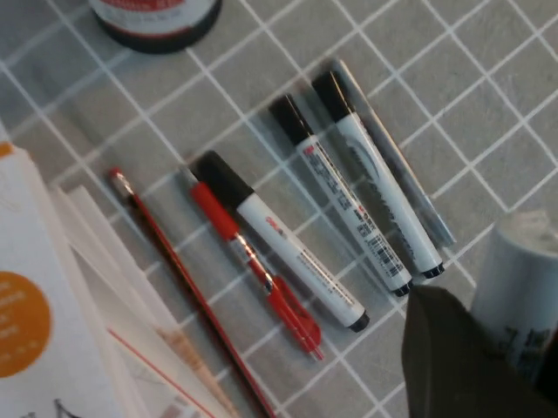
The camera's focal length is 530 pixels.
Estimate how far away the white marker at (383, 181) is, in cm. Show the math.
True size ≈ 14.2 cm
Endpoints: (322, 75), (437, 274)
Size in the image = √((437 − 322)² + (274 − 75)²) = 230 px
Distance = focal length × true size ÷ size in the image = 530 × 14.2 ÷ 230 = 32.7 cm
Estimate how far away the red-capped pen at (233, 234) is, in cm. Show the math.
True size ≈ 14.3 cm
Endpoints: (183, 166), (323, 354)
Size in the image = √((323 − 183)² + (354 − 166)²) = 234 px
Distance = focal length × true size ÷ size in the image = 530 × 14.3 ÷ 234 = 32.4 cm
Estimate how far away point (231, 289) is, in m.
0.318
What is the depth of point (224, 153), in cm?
32.8
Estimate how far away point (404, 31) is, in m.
0.344
